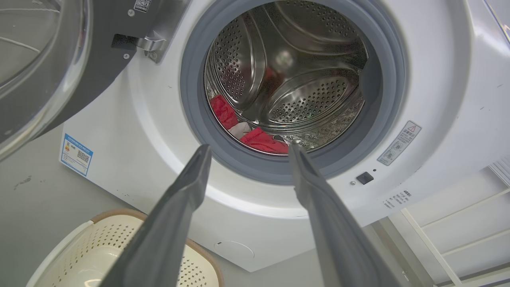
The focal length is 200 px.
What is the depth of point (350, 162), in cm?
34.6
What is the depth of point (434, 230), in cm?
161.1
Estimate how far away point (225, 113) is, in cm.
57.0
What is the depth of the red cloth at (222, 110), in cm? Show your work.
True span: about 10.2 cm
Opposite edges: (214, 97), (233, 126)
Span in pixels = sqrt((233 - 214)^2 + (126 - 97)^2) = 35 px
Distance = focal length * true span / span in pixels = 200 * 10.2 / 35 = 58.3 cm
